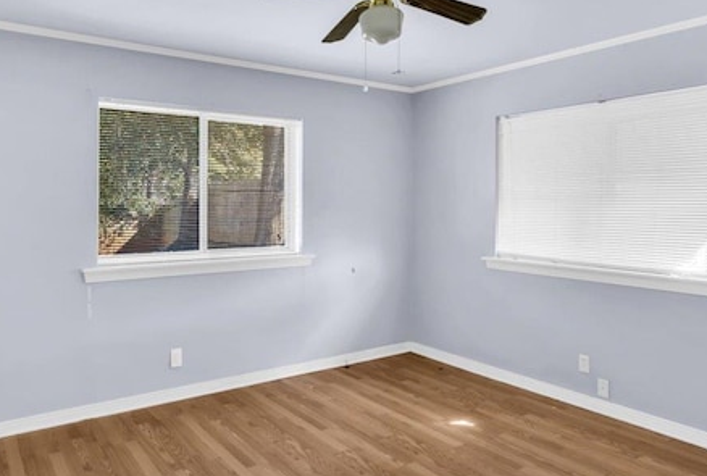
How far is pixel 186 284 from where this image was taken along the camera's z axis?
12.6 ft

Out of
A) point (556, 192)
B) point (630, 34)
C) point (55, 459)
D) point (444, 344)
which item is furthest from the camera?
point (444, 344)

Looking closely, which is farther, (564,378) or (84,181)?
(564,378)

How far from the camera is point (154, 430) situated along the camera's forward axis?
3.36m

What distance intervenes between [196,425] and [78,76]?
237cm

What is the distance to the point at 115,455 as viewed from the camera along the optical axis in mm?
3010

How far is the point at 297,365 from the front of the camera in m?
4.55

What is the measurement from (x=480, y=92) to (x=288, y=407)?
292 centimetres

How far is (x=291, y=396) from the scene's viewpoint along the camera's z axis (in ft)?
13.3

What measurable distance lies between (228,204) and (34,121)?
4.88ft

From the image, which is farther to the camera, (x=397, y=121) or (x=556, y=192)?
(x=397, y=121)

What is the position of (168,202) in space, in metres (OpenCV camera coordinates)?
(-1.34, -0.26, 3.82)

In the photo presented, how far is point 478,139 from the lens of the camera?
183 inches

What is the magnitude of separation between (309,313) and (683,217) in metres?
2.69

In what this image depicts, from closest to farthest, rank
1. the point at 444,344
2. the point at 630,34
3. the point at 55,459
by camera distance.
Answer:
the point at 55,459 < the point at 630,34 < the point at 444,344

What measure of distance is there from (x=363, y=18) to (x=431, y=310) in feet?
11.1

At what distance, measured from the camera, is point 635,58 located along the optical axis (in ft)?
12.0

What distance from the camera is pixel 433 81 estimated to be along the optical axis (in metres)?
4.87

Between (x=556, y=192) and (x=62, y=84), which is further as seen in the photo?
(x=556, y=192)

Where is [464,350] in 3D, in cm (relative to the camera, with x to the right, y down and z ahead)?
(92, 96, 486)

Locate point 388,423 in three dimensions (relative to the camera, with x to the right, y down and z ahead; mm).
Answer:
(209, 1198, 3656)

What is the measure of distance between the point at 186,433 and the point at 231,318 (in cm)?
98

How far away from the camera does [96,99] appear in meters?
3.38
